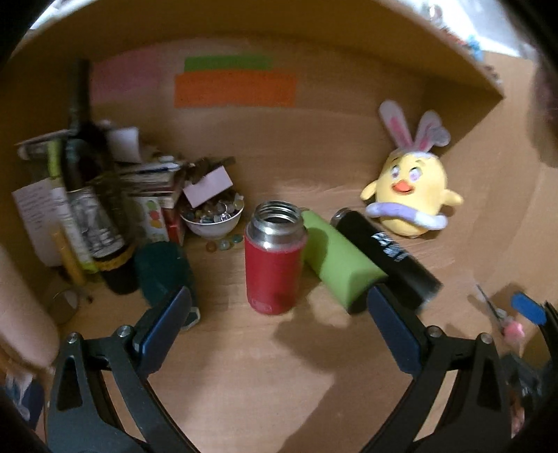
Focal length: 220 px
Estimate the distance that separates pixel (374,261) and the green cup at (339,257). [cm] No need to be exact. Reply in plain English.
Roughly 6 centimetres.

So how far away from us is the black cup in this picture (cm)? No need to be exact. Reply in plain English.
27 centimetres from the camera.

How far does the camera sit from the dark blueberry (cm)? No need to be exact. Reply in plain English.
I can't see the dark blueberry here.

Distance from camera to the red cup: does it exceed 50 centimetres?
no

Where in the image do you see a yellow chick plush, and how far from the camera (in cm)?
(412,195), 34 centimetres

